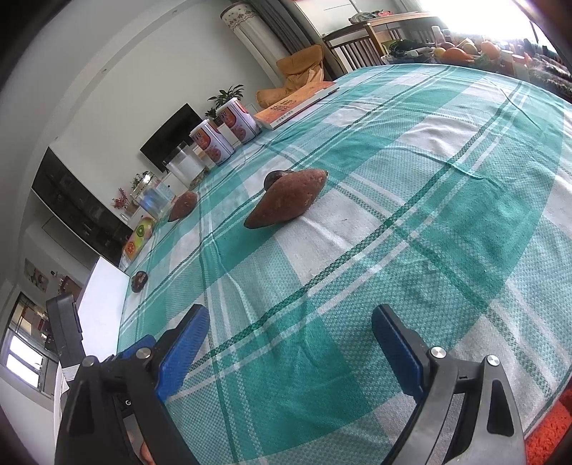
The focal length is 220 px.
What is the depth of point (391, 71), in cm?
36.3
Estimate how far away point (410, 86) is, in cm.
26.9
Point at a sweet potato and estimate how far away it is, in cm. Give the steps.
Position in the image: (292, 192)
Endpoints: (270, 186), (303, 213)
Size in the image = √((303 - 270)² + (213 - 186)²) = 43 px
Physical size ≈ 4.1 cm
Depth = focal length · physical size / size in the image = 220 · 4.1 / 43 = 21.0 cm
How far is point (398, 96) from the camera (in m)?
0.265
